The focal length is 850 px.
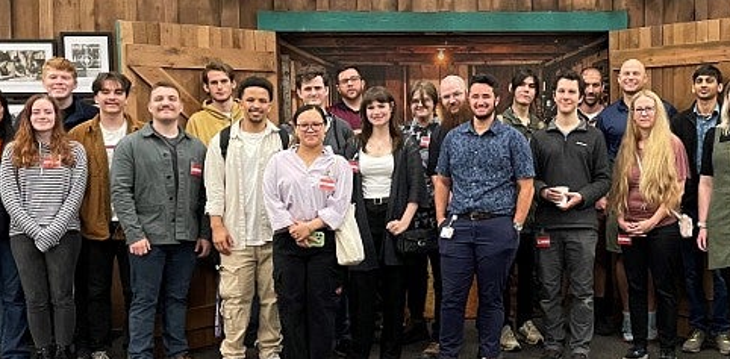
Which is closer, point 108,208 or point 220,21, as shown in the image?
point 108,208

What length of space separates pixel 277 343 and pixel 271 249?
55 centimetres

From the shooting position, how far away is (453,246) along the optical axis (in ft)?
14.7

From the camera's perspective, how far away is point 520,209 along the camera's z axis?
4487mm

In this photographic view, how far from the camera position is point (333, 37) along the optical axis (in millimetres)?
6644

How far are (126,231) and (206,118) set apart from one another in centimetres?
90

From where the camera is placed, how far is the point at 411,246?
4732mm

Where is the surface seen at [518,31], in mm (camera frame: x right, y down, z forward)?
(1184, -1144, 6450)

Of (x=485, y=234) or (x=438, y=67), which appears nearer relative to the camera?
(x=485, y=234)

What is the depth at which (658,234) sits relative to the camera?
4.68m

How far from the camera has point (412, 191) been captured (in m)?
4.69

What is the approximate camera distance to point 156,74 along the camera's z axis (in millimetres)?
5762

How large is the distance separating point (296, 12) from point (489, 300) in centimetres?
296

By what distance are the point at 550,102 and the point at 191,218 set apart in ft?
10.6

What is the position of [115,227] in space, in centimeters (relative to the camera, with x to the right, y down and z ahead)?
(-142, 27, 500)

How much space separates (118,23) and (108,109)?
0.88 m

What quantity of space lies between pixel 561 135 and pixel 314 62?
2.62m

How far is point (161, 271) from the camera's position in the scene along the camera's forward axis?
4784 millimetres

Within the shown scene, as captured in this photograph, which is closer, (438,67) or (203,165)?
(203,165)

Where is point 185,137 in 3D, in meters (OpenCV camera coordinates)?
(-0.99, -0.24, 4.81)

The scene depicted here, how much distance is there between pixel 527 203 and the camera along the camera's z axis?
4.48 meters
